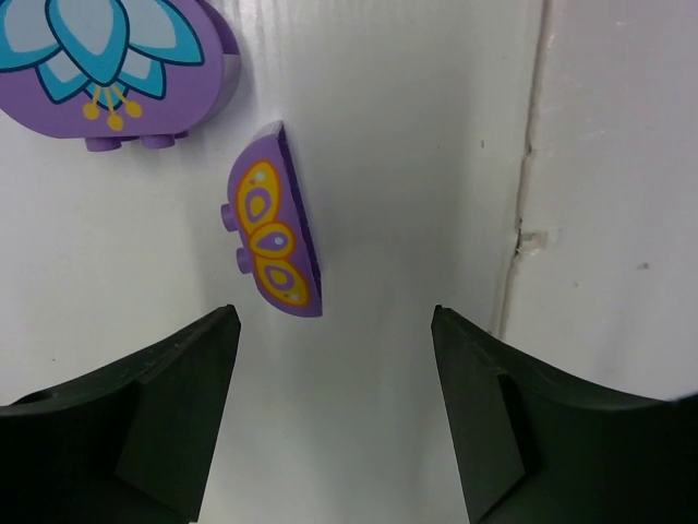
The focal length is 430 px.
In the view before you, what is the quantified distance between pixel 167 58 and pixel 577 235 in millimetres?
158

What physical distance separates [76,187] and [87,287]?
0.135 feet

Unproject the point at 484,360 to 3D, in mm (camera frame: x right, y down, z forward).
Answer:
(29, 21, 93)

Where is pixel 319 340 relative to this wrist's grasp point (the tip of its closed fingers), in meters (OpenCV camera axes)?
(-0.008, 0.016, 0.039)

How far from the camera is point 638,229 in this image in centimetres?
17.2

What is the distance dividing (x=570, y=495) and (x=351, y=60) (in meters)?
0.13

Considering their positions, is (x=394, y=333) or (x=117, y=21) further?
(x=394, y=333)

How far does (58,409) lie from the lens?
0.205 ft

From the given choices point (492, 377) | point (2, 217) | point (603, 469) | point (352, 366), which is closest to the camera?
point (603, 469)

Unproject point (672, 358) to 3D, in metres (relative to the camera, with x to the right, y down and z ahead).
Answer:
(0.154, 0.046, 0.203)

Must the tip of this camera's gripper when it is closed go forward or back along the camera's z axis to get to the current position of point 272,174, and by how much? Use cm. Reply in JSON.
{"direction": "back", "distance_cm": 2.1}

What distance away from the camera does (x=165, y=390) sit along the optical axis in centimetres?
9.3

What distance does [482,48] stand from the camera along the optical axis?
5.61 inches

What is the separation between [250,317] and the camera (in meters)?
0.18

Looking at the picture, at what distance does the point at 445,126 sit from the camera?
153 mm

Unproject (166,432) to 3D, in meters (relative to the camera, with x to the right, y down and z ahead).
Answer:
(-0.041, 0.038, 0.094)

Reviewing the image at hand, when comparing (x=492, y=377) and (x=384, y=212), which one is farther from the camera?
(x=384, y=212)

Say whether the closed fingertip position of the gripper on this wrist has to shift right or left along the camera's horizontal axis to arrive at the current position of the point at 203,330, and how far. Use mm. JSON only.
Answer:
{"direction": "left", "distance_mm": 35}

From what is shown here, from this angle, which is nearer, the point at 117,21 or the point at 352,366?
the point at 117,21

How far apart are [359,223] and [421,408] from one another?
10.4 cm

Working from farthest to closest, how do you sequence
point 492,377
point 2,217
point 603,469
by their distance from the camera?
point 2,217, point 492,377, point 603,469

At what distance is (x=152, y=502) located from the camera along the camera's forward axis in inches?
3.44

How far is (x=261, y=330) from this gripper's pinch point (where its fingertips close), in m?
0.05

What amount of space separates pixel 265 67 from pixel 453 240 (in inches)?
3.72

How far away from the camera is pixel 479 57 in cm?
14.3

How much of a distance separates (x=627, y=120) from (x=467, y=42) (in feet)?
0.22

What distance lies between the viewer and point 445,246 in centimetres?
17.3
